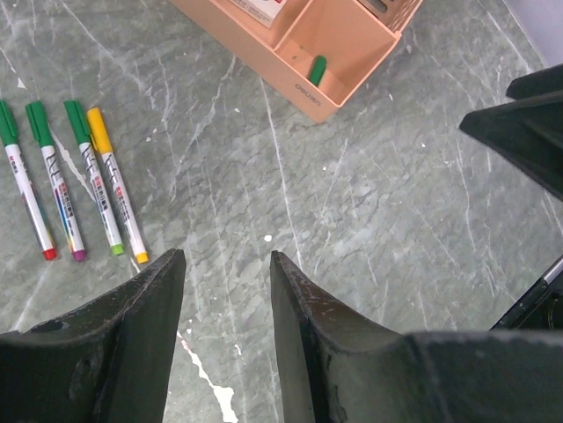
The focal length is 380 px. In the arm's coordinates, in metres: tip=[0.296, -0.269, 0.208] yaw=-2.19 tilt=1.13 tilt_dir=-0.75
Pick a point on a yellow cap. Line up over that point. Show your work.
Yellow cap: at (99, 137)
Where the gripper would land: (176, 282)
Error right in the picture ≈ -0.073 m
Error up in the picture ≈ 0.122 m
Picture right, in the arm's axes = (cos(yaw), sin(yaw)) = (cos(-2.19), sin(-2.19)) = (-0.580, -0.814)
Picture up, in the arm's axes = (-sin(yaw), cos(yaw)) = (0.814, -0.580)
Move = error right × picture right + error up × picture up = -0.073 × (-0.580, -0.814) + 0.122 × (0.814, -0.580) = (0.142, -0.011) m
Target = tip + move = (0.296, -0.269) + (0.142, -0.011) = (0.438, -0.280) m
Distance to move = √(0.142² + (-0.011)²) = 0.142 m
Lined up before moving (within 0.02 m)? 0.142 ≥ 0.02, so no
